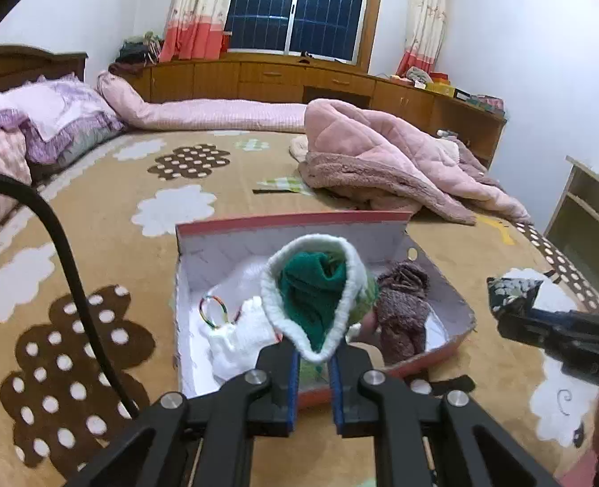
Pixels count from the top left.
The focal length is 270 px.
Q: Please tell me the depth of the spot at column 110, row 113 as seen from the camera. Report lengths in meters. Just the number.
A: 0.787
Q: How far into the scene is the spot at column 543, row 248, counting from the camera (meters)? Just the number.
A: 0.486
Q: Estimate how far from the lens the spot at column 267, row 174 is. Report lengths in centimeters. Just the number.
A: 60.5
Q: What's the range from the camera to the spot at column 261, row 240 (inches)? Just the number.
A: 11.3
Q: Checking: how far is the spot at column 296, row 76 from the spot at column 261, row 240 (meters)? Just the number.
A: 2.120
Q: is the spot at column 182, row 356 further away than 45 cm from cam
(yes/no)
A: no
